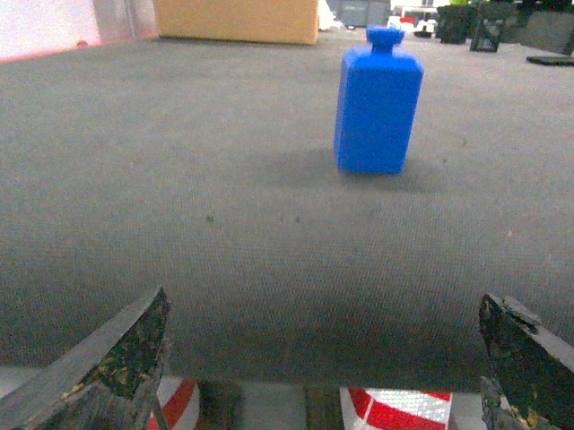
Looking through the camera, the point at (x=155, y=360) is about 9 centimeters away.
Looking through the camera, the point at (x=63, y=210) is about 20 centimeters away.
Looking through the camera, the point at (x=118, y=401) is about 7 centimeters away.
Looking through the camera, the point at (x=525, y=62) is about 89 centimeters away.
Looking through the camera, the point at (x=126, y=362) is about 8 centimeters away.
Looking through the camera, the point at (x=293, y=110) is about 39 centimeters away.
